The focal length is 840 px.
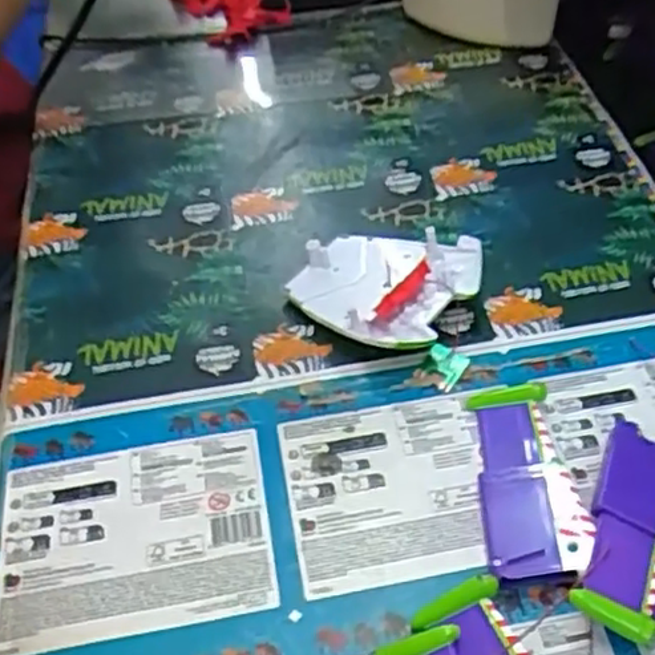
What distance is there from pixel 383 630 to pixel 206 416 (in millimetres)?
161

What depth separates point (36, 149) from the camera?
2.166ft

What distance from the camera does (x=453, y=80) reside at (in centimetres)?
70.3

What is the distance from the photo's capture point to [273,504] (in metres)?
0.44

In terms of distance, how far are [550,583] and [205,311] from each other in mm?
271

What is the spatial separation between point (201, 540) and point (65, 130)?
384mm

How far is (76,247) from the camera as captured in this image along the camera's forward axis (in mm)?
584

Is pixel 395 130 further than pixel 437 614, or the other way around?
pixel 395 130

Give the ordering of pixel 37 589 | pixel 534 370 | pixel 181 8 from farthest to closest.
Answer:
pixel 181 8, pixel 534 370, pixel 37 589

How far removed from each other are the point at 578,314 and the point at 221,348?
0.728 feet

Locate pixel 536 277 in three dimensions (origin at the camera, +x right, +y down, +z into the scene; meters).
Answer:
(0.135, -0.032, 0.540)

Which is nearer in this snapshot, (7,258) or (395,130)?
(395,130)

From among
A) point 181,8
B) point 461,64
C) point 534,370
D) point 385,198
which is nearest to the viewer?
point 534,370

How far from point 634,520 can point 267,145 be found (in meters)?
0.40

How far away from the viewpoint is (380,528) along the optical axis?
16.78 inches

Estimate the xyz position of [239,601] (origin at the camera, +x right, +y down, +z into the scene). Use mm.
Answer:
(-42, 133, 403)

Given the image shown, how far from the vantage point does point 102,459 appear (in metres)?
0.46

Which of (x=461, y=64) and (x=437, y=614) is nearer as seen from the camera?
(x=437, y=614)

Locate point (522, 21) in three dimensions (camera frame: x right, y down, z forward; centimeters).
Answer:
(16.9, -26.1, 73.2)

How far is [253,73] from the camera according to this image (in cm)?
72.5

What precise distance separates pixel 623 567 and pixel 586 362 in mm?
148

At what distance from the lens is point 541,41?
75.5 centimetres

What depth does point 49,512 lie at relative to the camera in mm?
443
